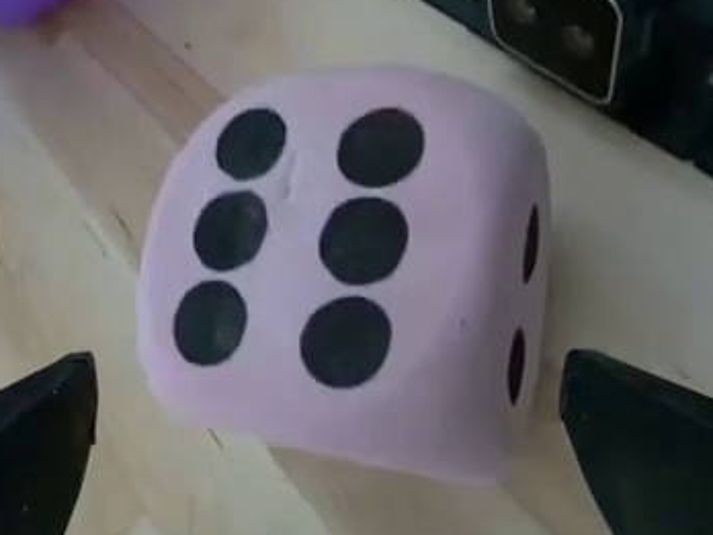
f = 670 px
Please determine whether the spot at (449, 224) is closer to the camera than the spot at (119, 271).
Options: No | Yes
Yes
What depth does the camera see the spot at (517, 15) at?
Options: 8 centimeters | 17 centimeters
17 centimeters
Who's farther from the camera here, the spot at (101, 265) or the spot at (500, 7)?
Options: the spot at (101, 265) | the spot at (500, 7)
the spot at (101, 265)
